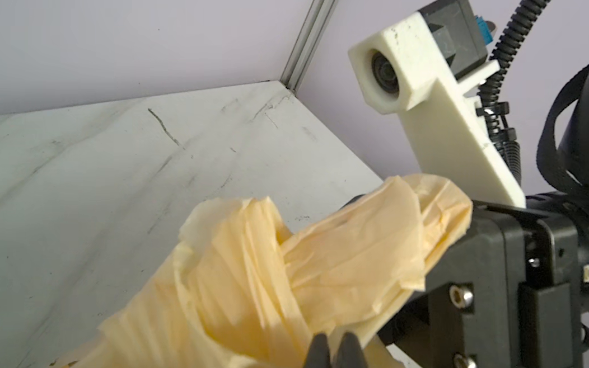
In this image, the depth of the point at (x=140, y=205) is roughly 16.3 inches.
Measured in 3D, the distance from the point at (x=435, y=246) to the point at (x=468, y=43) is 3.3 inches.
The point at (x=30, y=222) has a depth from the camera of 14.1 inches.
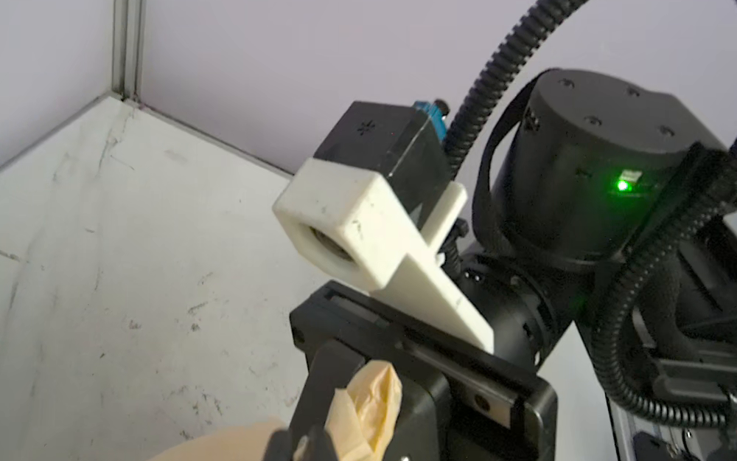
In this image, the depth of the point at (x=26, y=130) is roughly 21.1 inches.
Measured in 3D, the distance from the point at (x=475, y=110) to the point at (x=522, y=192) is 2.2 inches.
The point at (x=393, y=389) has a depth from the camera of 5.9 inches.
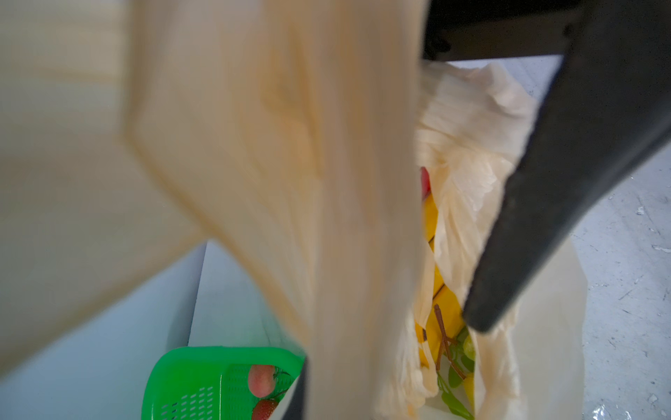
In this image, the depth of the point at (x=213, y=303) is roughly 16.4 inches.
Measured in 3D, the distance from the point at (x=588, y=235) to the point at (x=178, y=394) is 20.3 inches.
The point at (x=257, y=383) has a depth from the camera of 12.0 inches.
